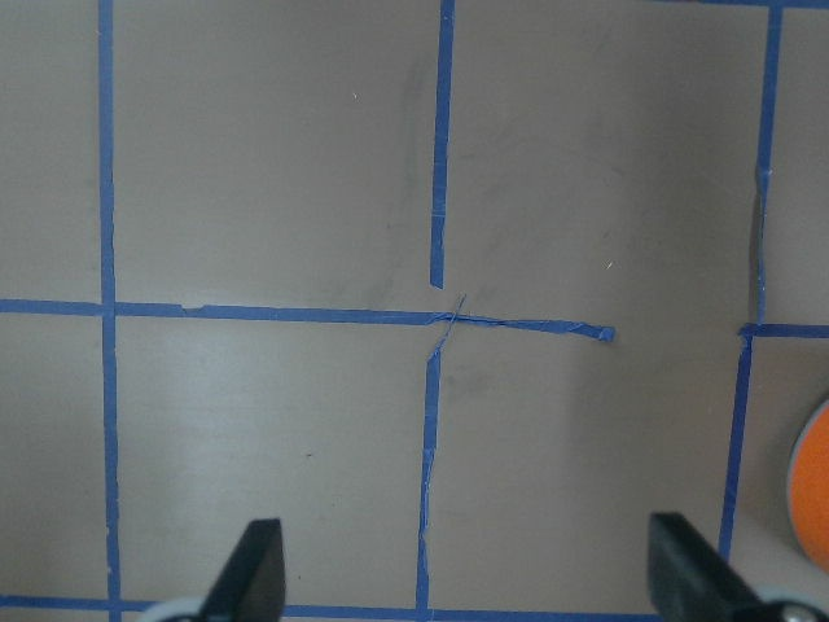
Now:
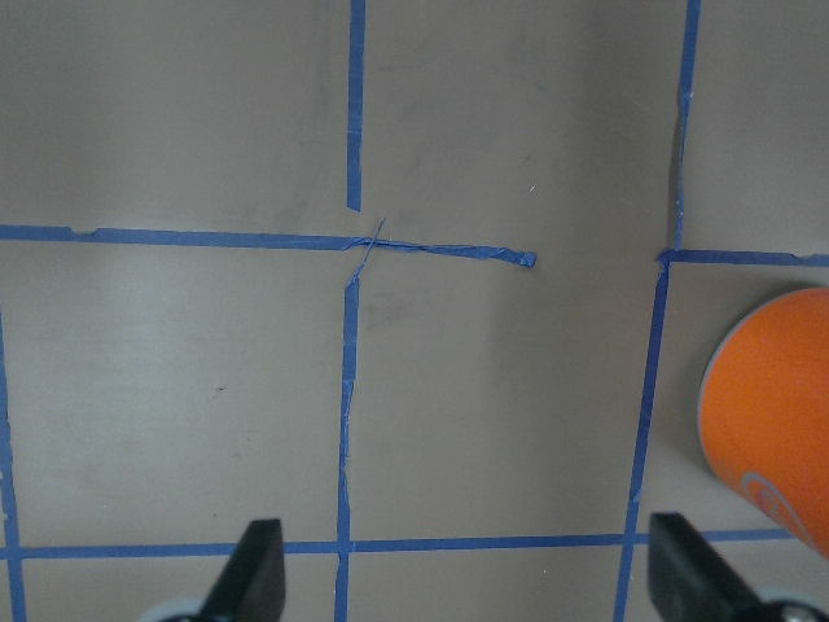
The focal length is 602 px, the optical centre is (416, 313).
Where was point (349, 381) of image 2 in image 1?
[429, 450]
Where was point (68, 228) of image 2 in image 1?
[178, 305]
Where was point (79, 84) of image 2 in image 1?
[194, 178]
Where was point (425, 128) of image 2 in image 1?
[505, 210]
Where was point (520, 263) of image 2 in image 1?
[598, 337]
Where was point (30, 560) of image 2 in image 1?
[129, 612]
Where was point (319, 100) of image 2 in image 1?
[406, 187]
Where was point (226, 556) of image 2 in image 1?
[308, 619]
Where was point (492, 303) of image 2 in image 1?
[571, 376]
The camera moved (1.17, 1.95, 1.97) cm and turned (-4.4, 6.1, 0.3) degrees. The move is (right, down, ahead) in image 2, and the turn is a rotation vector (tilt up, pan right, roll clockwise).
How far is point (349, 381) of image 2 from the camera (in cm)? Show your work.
Same point in image 1: (429, 450)
Lens distortion: small
Corrected for the turn = (429, 450) rotated by (4.4, -6.1, -0.3) degrees = (366, 403)
Disparity in y = 403 - 381 = 22 px
Pixels from centre = 403 - 313 = 90 px
Depth = (focal length × move down - pixels from centre × move ahead) / disparity = (602 × 1.95 - 90 × 1.97) / 22 = (1173.9 - 177.3) / 22 = 996.6 / 22 = 45.3 cm
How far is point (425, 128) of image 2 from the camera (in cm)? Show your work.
Same point in image 1: (505, 210)
Lens distortion: small
Corrected for the turn = (505, 210) rotated by (4.4, -6.1, -0.3) degrees = (440, 163)
Disparity in y = 163 - 128 = 35 px
Pixels from centre = 163 - 313 = -150 px
Depth = (focal length × move down - pixels from centre × move ahead) / disparity = (602 × 1.95 - (-150) × 1.97) / 35 = (1173.9 - (-295.5)) / 35 = 1469.4 / 35 = 42.0 cm
